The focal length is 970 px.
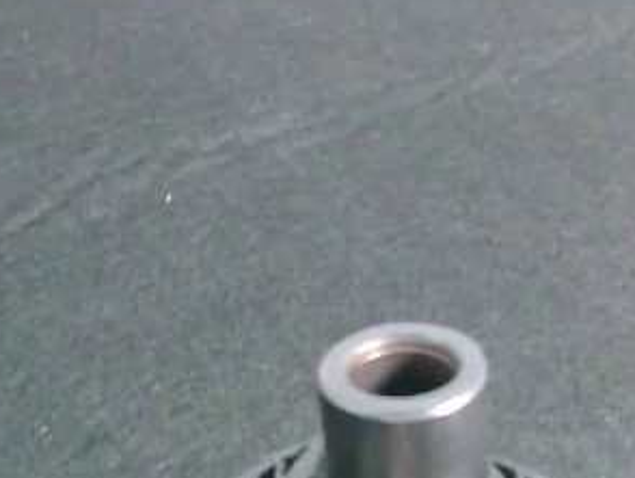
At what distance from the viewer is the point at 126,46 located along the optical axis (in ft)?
1.018

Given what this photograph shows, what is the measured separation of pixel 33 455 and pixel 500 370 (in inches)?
4.75

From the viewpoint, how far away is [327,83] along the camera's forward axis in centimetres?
32.0

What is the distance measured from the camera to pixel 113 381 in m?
0.243

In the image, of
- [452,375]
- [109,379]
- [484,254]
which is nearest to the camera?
[452,375]

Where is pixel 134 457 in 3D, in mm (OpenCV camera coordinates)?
(-42, 51, 233)

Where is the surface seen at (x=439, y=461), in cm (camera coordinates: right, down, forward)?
(1.4, 2.6, 11.3)

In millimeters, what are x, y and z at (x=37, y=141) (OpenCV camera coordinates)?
(-74, -25, 282)

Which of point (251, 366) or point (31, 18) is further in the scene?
point (31, 18)

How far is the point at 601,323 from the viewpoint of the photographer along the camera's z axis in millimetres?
286

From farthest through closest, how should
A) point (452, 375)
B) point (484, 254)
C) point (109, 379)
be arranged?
point (484, 254), point (109, 379), point (452, 375)

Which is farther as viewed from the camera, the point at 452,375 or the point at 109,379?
the point at 109,379

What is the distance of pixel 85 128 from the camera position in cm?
28.8

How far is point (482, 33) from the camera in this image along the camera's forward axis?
35.4 cm

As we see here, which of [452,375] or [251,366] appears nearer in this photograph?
[452,375]

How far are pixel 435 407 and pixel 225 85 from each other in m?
0.214

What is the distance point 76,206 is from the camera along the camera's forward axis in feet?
0.891

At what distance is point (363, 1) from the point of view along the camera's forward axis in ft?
1.143

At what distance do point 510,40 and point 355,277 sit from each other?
129 mm

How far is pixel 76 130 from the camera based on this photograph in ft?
0.940

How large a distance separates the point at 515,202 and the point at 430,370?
0.193m

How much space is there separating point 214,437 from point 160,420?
0.043ft

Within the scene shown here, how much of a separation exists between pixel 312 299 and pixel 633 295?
10.3 centimetres
